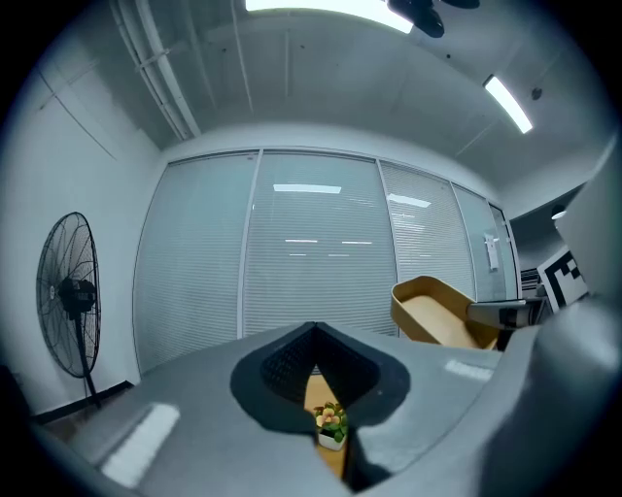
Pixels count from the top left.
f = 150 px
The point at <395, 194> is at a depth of 112cm.
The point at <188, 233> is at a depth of 88cm.
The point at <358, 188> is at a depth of 109cm.
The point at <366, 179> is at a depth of 113cm.
